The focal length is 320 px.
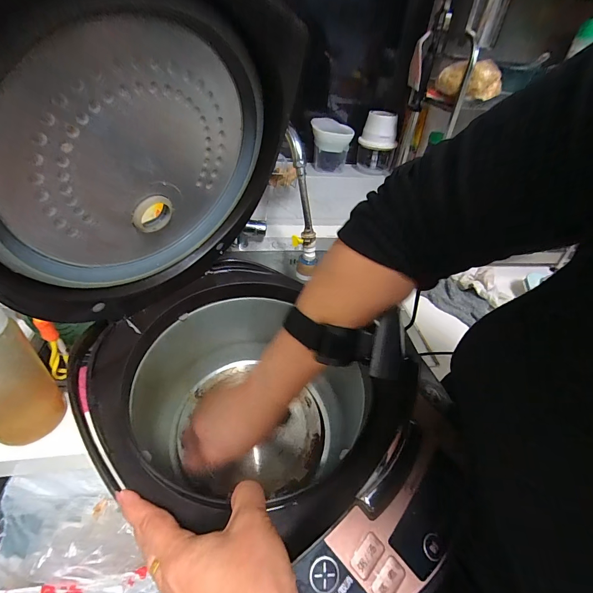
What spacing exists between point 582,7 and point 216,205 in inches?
44.85

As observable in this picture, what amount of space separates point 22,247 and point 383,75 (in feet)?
3.904

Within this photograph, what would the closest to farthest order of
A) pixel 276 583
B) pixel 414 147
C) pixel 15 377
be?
1. pixel 276 583
2. pixel 15 377
3. pixel 414 147

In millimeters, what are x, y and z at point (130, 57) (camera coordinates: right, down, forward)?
(-99, -144, 194)

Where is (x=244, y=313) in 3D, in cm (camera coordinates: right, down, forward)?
(-8.0, 2.5, 51.1)

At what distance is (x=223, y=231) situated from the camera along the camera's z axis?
37.3 cm

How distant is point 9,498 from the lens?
42.1cm

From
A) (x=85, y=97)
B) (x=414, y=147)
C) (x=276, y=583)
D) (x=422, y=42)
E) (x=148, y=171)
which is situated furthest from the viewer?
(x=414, y=147)

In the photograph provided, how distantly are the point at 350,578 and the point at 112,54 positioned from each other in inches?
13.34

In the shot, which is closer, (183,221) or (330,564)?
(330,564)

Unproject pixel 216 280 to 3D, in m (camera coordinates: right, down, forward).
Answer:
(-0.097, -0.021, 0.400)

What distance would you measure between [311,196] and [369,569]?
2.709 feet

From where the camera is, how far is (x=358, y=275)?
0.871 ft

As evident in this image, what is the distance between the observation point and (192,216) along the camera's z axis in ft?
1.098

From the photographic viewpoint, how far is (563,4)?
2.571 ft

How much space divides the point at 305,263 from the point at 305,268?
1.3 centimetres

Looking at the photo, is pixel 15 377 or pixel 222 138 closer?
pixel 222 138

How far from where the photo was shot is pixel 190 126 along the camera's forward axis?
0.262 m

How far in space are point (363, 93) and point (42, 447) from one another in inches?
51.87

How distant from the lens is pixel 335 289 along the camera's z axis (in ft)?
0.905

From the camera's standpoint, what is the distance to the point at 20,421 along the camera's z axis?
15.68 inches

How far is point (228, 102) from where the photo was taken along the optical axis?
0.274 metres

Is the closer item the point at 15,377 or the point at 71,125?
the point at 71,125
